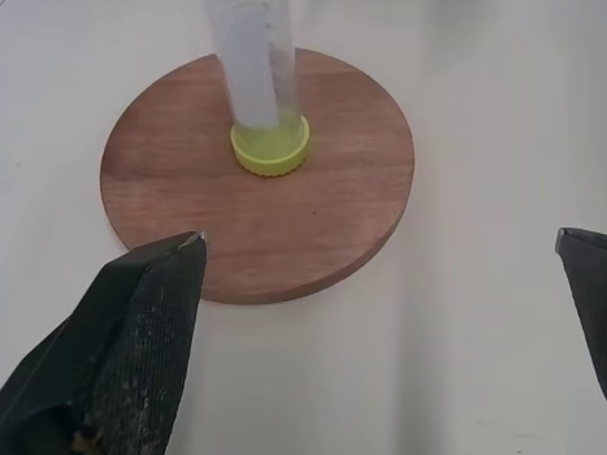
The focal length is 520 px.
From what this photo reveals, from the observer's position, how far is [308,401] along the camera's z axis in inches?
7.46

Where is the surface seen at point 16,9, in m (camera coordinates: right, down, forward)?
(-0.178, -0.136, 0.323)

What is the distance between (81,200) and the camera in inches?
9.46

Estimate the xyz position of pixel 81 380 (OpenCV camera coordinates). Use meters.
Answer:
(-0.025, 0.017, 0.061)

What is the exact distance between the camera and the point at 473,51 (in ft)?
0.907

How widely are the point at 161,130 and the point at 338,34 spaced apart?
0.117 m

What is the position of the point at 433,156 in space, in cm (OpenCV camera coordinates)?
(6.2, -3.4, 24.1)

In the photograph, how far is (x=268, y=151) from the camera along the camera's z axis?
214 millimetres

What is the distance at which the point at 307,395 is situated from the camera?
0.190 metres

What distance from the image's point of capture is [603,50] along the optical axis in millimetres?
273

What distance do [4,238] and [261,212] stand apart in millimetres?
114

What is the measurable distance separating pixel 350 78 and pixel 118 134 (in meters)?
0.115

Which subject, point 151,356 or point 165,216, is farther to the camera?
point 165,216

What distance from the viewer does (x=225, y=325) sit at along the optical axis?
0.676 feet

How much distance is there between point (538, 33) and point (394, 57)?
0.290 ft

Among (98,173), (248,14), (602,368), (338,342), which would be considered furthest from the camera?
(98,173)

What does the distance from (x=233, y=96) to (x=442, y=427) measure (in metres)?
0.142

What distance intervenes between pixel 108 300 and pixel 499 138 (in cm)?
21.8

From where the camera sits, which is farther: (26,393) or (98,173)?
(98,173)

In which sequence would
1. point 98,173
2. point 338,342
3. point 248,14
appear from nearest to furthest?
point 248,14, point 338,342, point 98,173

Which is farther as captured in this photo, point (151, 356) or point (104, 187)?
point (104, 187)

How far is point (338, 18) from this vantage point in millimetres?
297

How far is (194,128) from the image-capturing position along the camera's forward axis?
0.806 ft
